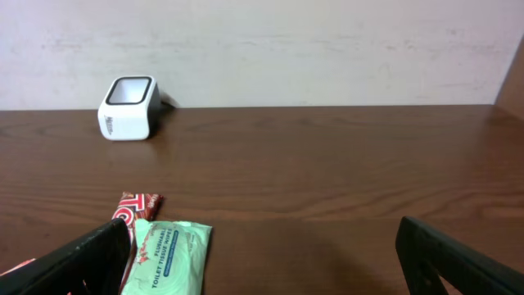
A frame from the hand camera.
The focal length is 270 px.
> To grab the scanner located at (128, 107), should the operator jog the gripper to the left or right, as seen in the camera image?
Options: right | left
left
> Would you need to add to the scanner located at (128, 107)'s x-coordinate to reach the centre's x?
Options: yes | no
yes
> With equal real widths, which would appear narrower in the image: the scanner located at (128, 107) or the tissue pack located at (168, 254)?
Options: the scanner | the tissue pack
the scanner
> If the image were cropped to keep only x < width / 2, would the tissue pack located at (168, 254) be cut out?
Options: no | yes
no
